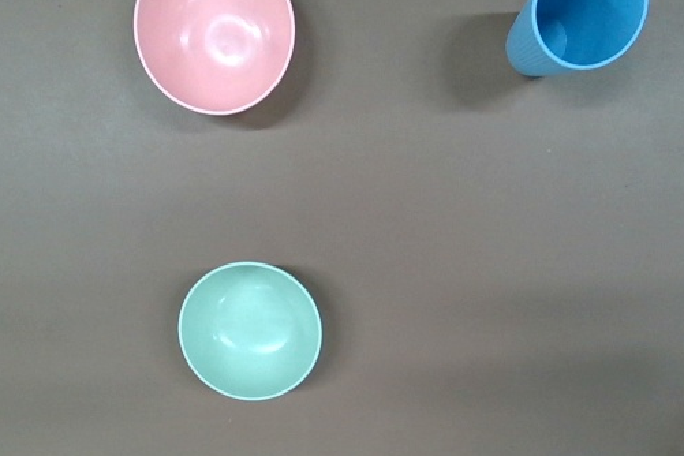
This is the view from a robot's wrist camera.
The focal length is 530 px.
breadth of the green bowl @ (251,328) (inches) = 5
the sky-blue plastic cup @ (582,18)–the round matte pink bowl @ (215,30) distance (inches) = 13
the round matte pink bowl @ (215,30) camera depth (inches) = 19
